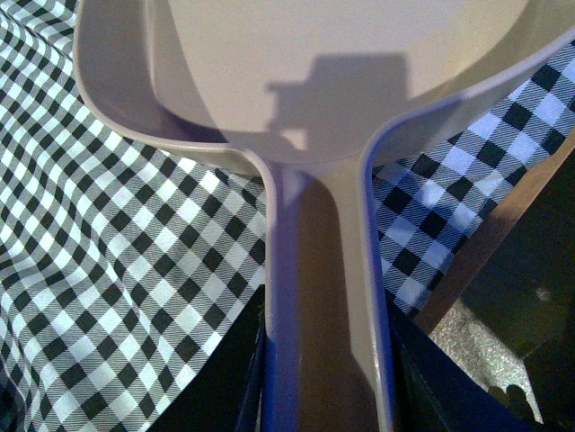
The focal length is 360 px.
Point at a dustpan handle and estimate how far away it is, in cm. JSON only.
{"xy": [328, 382], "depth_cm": 8.7}
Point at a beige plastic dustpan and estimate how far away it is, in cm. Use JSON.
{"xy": [302, 94], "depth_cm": 17.3}
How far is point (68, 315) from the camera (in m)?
0.202
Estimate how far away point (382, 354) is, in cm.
7.5
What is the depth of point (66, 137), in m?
0.241
